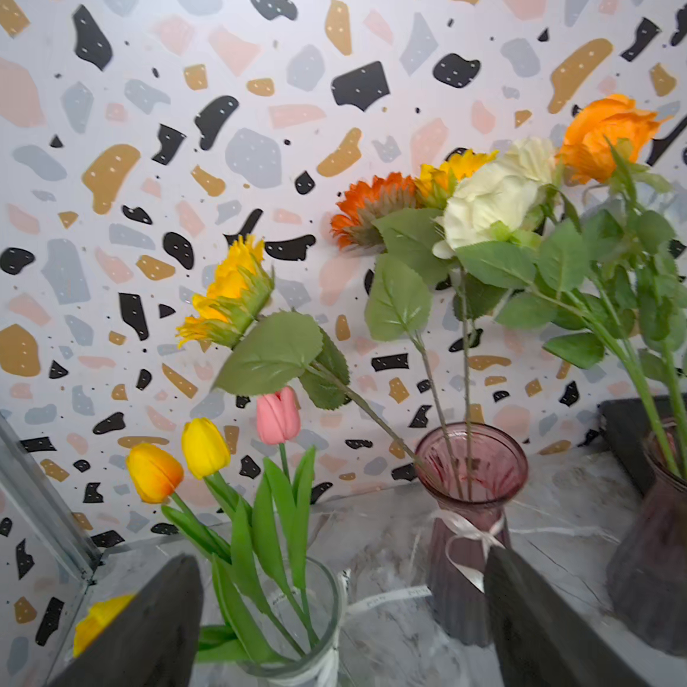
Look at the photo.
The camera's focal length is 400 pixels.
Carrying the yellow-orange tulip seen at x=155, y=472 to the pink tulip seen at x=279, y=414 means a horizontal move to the right in the frame.
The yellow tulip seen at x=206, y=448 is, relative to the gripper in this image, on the left.
